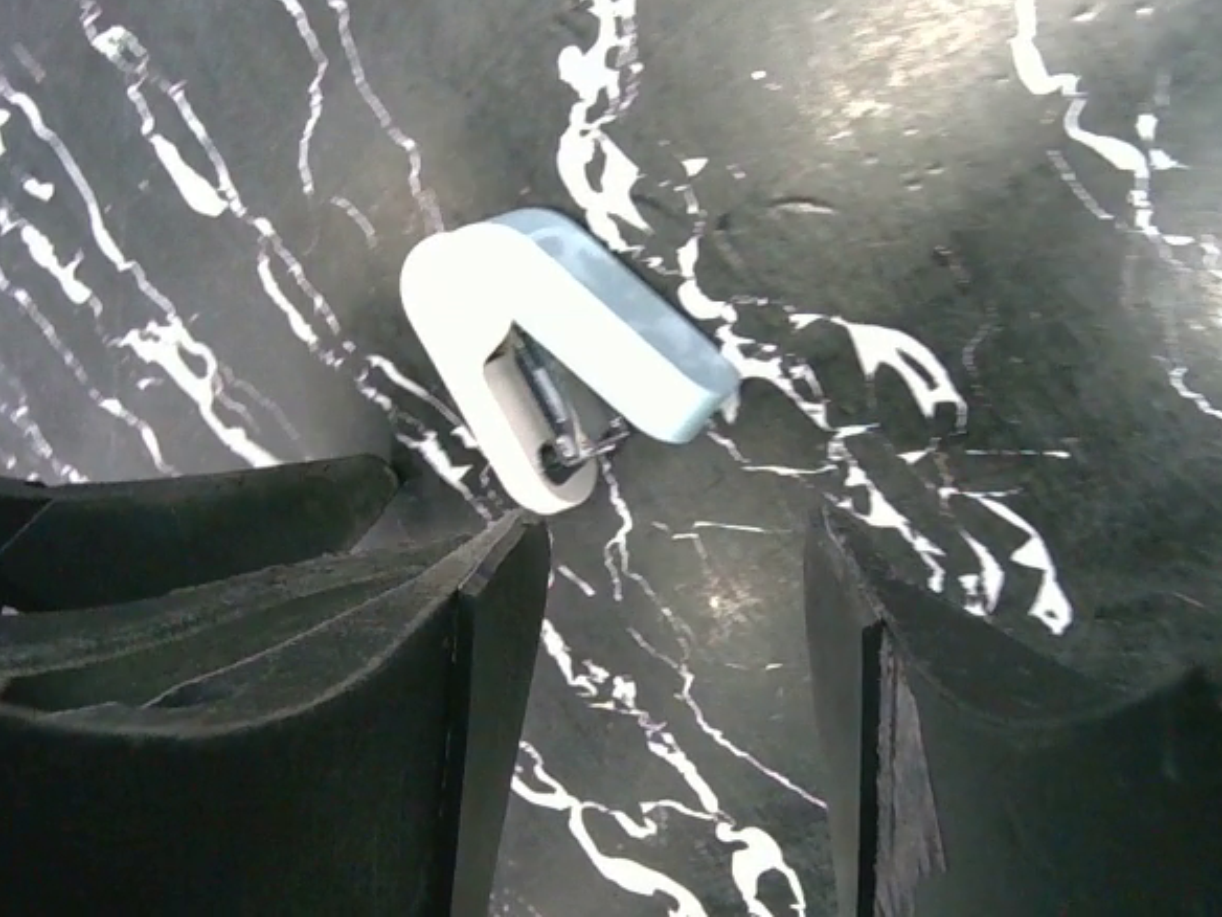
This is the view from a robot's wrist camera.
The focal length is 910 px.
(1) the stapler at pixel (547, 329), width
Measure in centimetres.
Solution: 4.9
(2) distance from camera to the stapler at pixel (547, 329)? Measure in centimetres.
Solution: 18.3
